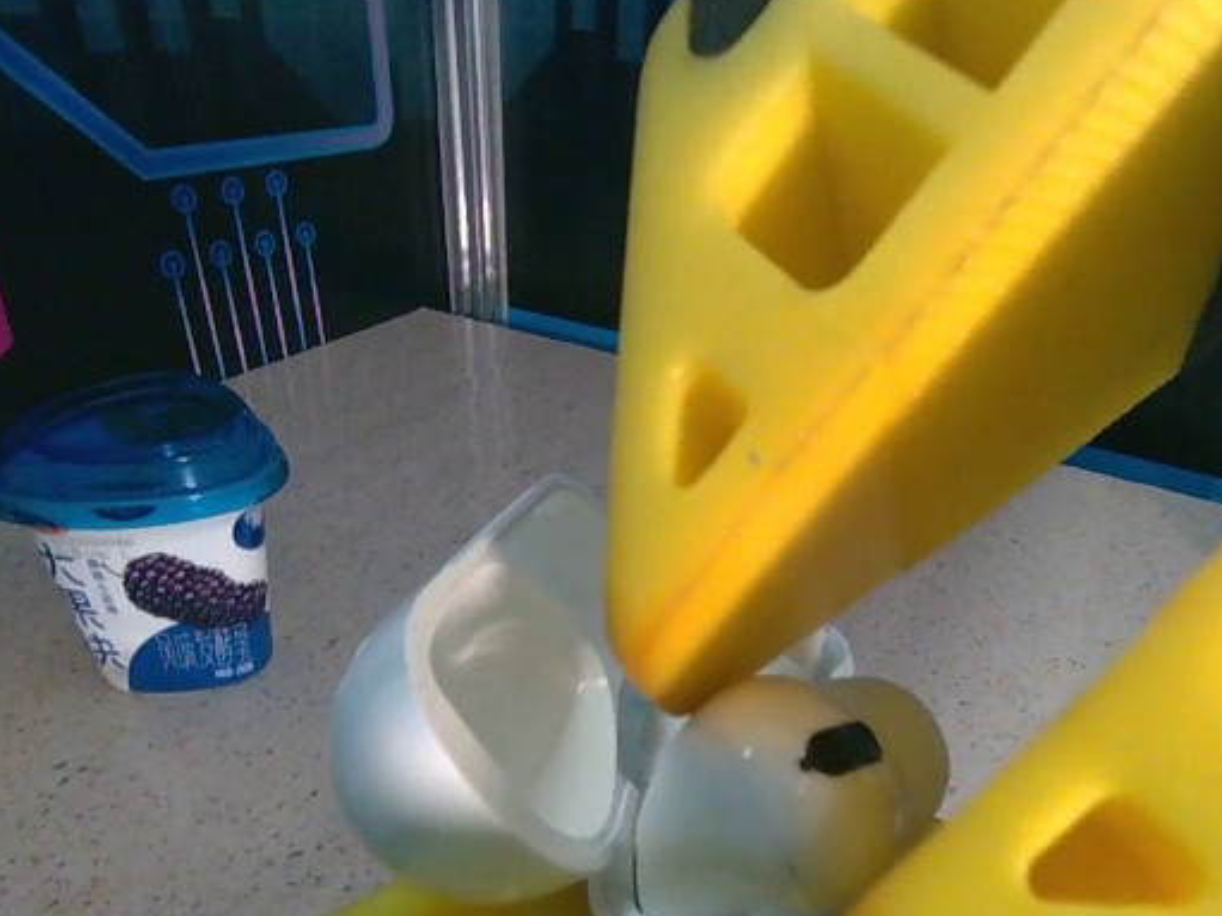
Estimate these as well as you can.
Would the blue-lidded white yogurt cup seen at (137,532) need a longer hook than the earbud seen at (778,800) to pull it in to the camera?

yes

Turning the picture a quarter turn clockwise, is the earbud seen at (778,800) then below or above the blue-lidded white yogurt cup seen at (137,532)?

below

To touch the blue-lidded white yogurt cup seen at (137,532) and then the earbud seen at (778,800), should the gripper travel to the right or left?

right

A curtain is raised over the photo from its bottom edge. Which of the blue-lidded white yogurt cup seen at (137,532) or the earbud seen at (778,800) gets covered first?

the earbud

Towing the earbud seen at (778,800) and the blue-lidded white yogurt cup seen at (137,532) away from the lens together, is the blue-lidded white yogurt cup seen at (137,532) the trailing one?

no

